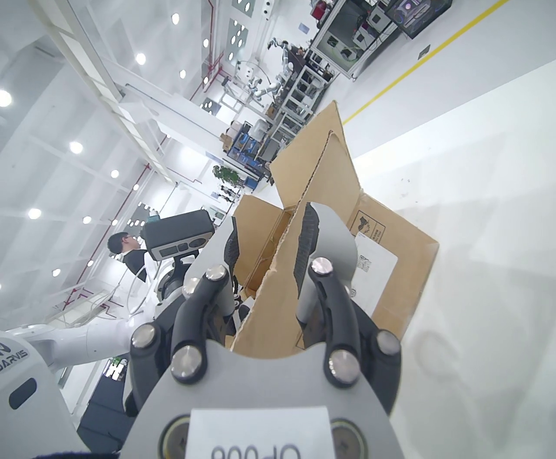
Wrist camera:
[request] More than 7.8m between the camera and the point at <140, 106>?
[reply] no
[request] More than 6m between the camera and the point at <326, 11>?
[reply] no
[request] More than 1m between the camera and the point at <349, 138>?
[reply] yes
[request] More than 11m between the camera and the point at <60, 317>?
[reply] no
